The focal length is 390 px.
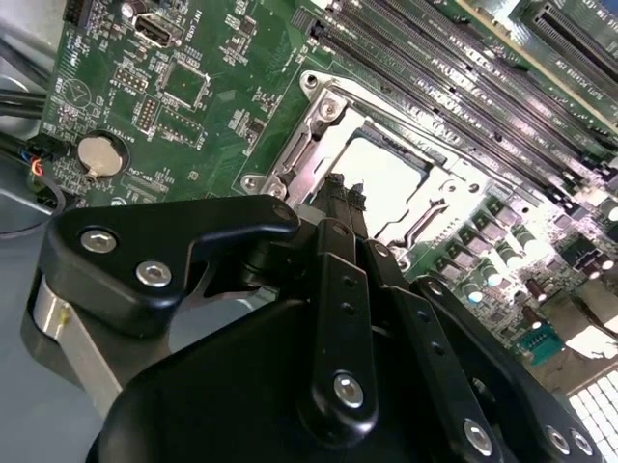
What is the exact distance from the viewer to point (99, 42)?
156 mm

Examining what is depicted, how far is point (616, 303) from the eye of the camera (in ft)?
0.64

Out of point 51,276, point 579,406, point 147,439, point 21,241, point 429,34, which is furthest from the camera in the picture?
point 579,406

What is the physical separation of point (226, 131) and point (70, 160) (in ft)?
0.26

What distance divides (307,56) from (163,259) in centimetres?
11.5

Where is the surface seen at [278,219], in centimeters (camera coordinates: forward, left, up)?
(11.0, 0.8, 0.3)

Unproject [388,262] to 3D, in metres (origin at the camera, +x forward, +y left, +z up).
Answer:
(0.119, -0.025, -0.010)

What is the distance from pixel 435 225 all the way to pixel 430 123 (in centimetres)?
5.4

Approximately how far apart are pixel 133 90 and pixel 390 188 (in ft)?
0.40

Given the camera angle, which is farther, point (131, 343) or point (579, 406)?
point (579, 406)

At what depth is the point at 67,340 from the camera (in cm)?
7.3

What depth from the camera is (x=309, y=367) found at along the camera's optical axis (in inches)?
2.58

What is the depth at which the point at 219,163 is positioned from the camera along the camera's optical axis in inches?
7.20

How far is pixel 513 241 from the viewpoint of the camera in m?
0.20

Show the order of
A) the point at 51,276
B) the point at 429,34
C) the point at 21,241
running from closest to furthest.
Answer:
the point at 51,276
the point at 429,34
the point at 21,241

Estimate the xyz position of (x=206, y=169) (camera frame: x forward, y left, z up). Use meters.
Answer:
(0.184, 0.049, 0.029)

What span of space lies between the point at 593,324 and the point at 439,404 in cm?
18.2

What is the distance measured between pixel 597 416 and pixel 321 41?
0.23m

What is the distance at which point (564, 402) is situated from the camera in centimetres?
21.4

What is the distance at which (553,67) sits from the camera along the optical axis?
0.16 meters

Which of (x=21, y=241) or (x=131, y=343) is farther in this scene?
(x=21, y=241)

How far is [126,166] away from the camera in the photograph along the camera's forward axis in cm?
18.4

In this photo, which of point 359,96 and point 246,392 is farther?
point 359,96
